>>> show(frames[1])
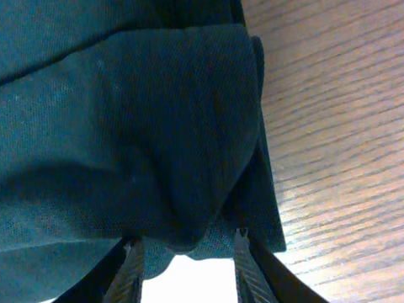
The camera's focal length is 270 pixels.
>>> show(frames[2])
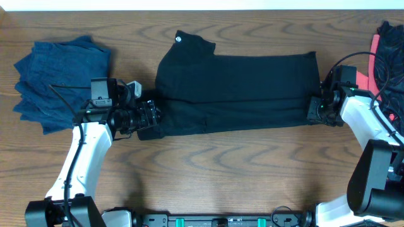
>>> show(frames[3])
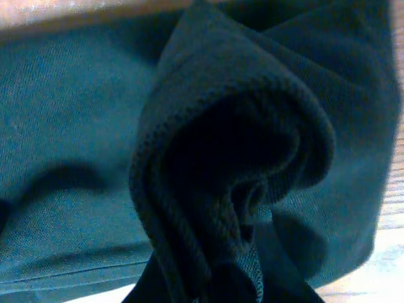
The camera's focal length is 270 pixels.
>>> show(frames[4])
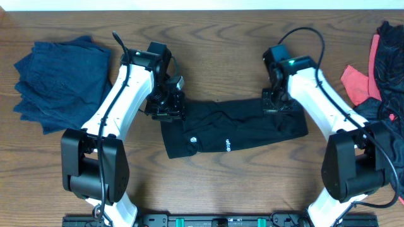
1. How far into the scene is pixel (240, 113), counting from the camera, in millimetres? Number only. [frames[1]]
92
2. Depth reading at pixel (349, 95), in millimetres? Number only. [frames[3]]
129
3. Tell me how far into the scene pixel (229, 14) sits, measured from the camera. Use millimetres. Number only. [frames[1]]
102
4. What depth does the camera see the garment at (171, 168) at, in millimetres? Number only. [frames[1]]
97
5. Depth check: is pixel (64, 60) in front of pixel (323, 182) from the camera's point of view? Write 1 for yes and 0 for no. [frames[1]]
1
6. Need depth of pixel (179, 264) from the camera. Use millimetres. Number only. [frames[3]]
69
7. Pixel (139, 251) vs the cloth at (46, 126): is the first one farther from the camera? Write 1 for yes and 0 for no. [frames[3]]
1
